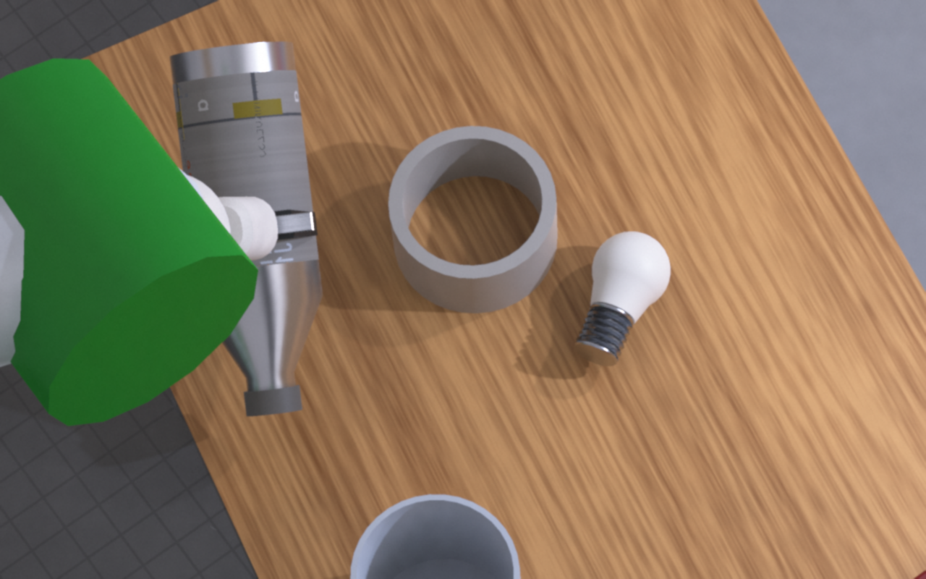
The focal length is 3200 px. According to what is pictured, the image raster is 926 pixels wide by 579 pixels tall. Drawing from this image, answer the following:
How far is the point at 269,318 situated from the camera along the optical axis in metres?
1.67

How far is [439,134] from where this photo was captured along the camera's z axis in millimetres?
1748

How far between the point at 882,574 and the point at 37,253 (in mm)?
552

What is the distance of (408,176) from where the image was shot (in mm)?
1739

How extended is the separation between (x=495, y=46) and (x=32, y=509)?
37.3cm

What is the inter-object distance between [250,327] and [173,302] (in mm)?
305

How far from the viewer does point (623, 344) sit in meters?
1.72

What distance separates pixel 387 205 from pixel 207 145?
153 millimetres

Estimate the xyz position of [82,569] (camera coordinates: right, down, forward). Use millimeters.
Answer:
(-204, 150, 1708)

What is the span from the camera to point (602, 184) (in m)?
1.79

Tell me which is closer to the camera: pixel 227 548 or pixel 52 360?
pixel 52 360

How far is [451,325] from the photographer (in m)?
1.75

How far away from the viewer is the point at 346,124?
1.81 meters

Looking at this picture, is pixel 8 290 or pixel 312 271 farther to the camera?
pixel 312 271

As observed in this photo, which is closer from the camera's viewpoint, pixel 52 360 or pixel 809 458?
pixel 52 360

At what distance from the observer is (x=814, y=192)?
5.836 feet

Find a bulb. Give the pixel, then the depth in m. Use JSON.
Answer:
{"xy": [621, 293], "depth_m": 1.720}

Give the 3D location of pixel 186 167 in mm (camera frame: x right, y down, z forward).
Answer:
(-146, -64, 1680)
